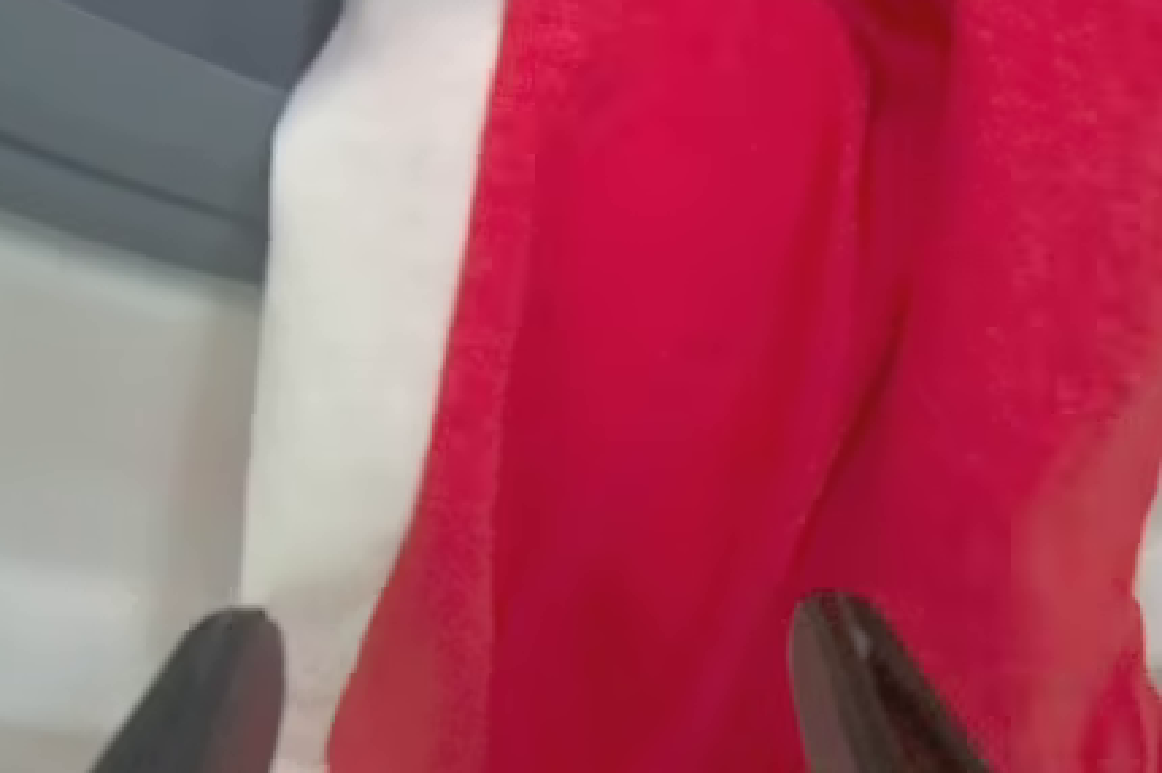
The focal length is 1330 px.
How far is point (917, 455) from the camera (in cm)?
13.1
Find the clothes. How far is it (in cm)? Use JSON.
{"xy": [687, 355], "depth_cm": 13.7}
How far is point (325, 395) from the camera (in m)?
0.129
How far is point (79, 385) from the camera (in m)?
0.160
